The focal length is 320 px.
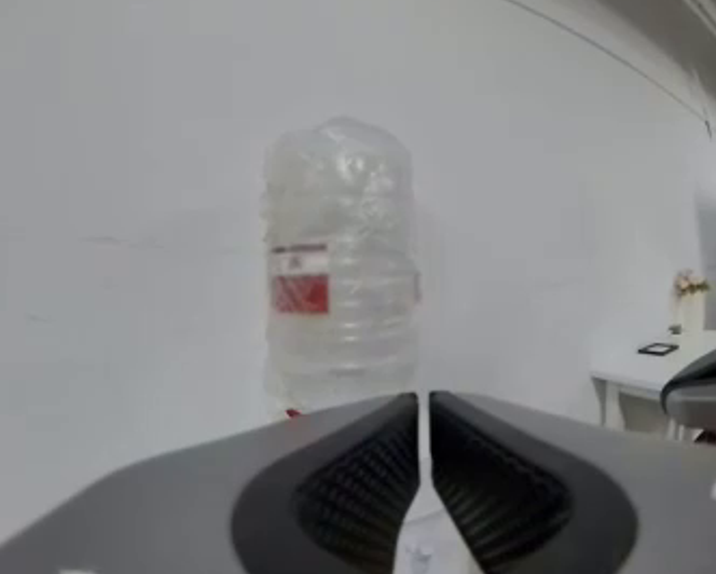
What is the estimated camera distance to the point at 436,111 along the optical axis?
2.485 feet

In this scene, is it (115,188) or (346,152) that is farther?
(115,188)

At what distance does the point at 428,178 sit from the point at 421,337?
1.268 feet

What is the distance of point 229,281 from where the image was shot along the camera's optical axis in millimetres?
654

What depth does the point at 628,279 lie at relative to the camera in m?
0.950

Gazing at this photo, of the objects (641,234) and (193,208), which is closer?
(193,208)

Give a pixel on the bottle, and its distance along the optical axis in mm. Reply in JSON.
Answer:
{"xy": [339, 262], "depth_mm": 459}

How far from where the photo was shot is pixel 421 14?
0.742 m

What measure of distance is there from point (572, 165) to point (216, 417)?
3.967 feet

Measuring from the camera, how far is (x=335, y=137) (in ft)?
1.452

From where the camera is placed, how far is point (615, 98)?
0.955 metres

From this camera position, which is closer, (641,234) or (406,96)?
(406,96)

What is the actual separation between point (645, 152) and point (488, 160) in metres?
0.918

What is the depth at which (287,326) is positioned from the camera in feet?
1.602

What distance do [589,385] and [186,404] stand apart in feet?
3.679

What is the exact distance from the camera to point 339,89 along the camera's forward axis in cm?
69.5

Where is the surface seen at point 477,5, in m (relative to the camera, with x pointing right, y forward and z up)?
(0.373, 0.790, 0.920)

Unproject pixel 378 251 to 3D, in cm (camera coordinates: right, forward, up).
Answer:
(2.9, 47.4, 5.1)
